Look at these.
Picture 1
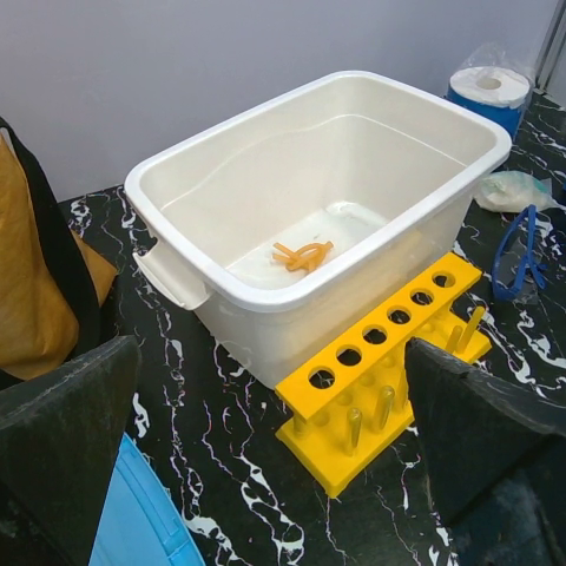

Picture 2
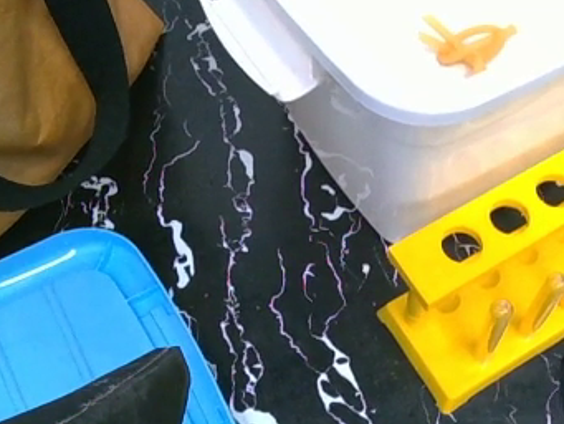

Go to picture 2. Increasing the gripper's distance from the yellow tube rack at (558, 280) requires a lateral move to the left.
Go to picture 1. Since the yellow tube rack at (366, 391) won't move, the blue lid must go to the right in the image to meet it.
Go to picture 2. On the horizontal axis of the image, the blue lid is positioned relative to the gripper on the left.
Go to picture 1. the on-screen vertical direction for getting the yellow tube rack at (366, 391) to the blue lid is down
